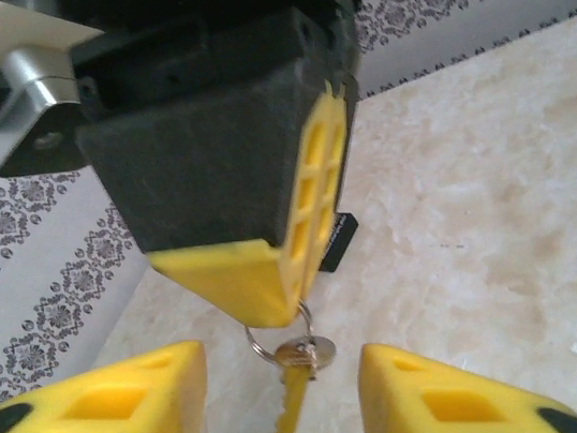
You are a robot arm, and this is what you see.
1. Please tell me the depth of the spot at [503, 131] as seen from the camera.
43.7 centimeters.
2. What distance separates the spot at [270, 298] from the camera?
10.4 centimeters.
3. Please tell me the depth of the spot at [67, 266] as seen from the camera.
59.2 centimeters.
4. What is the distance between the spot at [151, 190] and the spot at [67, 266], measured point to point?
57.8 centimeters.
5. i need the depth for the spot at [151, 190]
9.4 centimeters.
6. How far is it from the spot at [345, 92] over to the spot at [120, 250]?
62.8 centimeters.
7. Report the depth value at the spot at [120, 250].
66.4 centimeters.
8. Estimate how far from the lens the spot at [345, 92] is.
10.9 centimeters.
